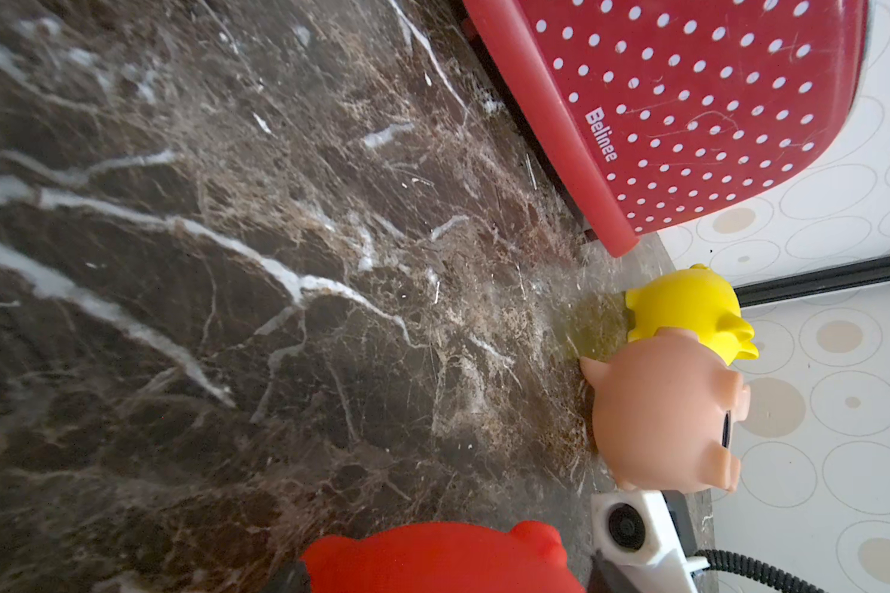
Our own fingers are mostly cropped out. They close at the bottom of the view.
Ignoring sideways offset, the peach piggy bank is ahead of the fingertips along the gripper's axis by 0.172m.
Measured left/right from the fingertips, the peach piggy bank sits 0.157m right.
